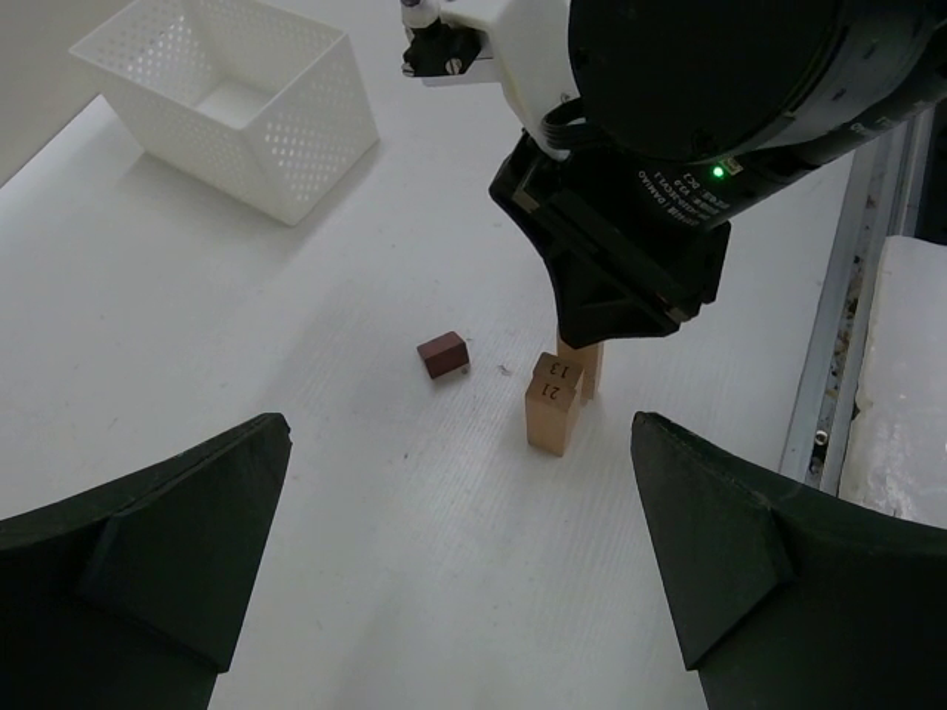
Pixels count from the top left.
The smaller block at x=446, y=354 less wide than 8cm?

Yes

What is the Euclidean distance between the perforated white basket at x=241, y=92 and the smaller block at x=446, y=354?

~374mm

